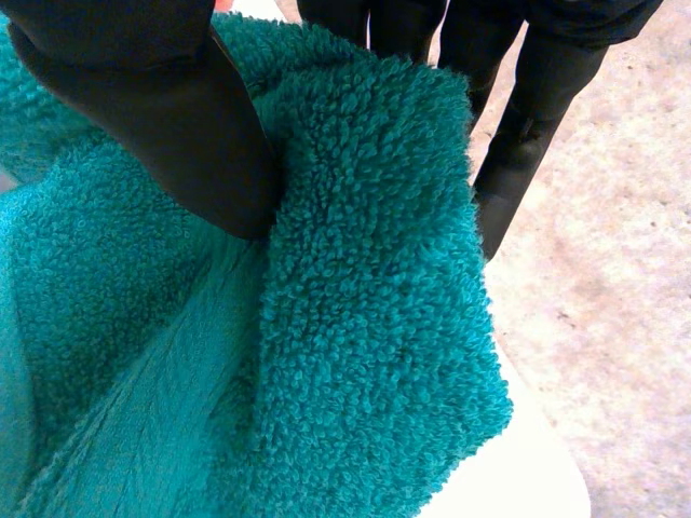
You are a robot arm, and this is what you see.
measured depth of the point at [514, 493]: 47.8 cm
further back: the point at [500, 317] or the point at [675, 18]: The point at [500, 317]
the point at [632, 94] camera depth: 51.7 cm
